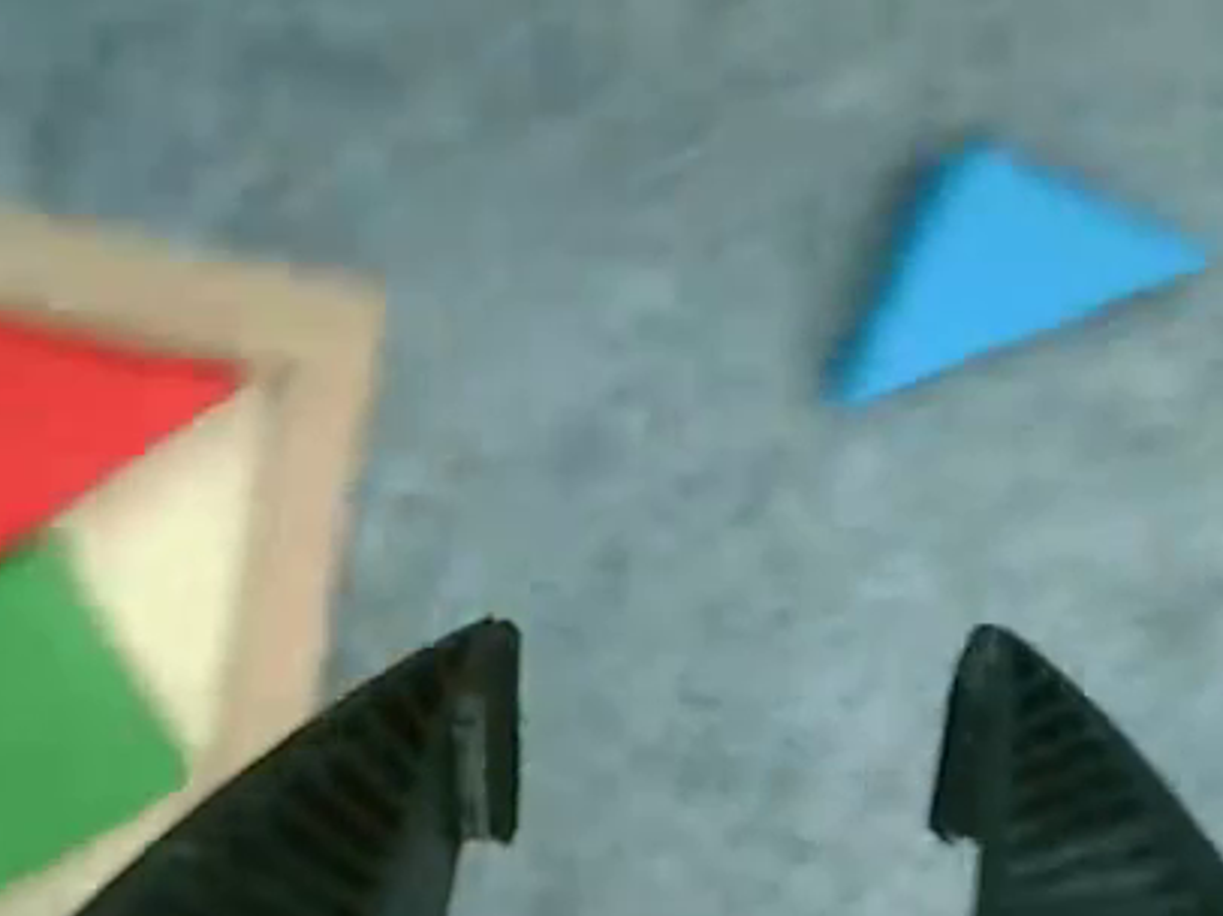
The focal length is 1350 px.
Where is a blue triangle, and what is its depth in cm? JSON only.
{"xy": [1010, 254], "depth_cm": 16.2}
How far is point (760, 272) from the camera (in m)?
0.170
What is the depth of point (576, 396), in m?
0.173
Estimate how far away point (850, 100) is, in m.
0.166
